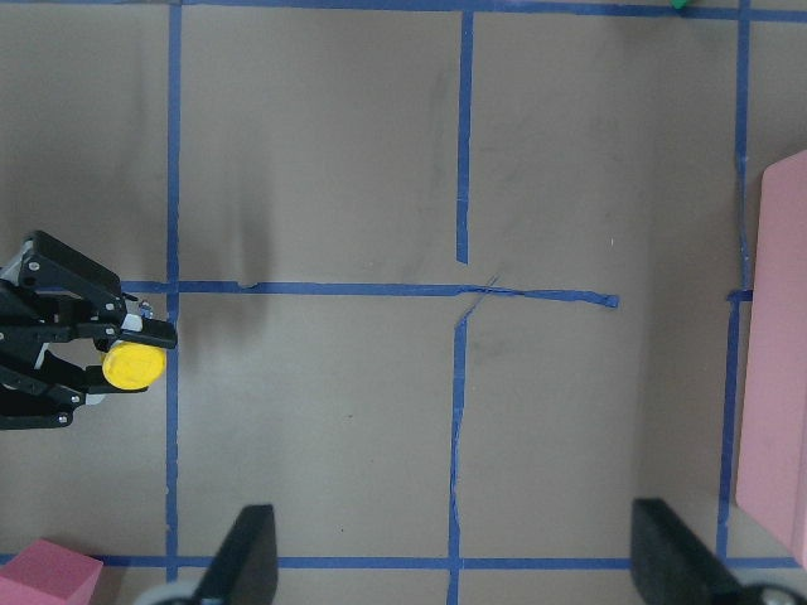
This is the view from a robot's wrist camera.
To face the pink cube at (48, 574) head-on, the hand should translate 11.7 inches to the left and 7.3 inches down.
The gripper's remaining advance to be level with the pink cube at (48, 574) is 10.9 inches.
